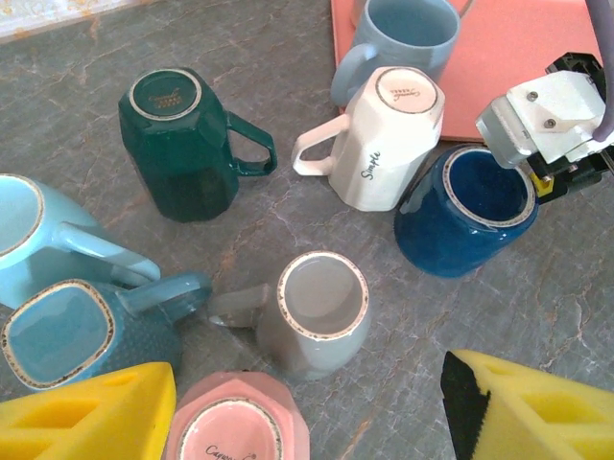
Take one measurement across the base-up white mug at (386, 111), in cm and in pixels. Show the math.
True size: about 12.3 cm
Edges: (334, 190), (415, 69)
Apparent size = sqrt((415 - 334)^2 + (190 - 69)^2) = 146 px
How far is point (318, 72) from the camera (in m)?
0.427
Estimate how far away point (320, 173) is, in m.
0.355
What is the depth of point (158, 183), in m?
0.282
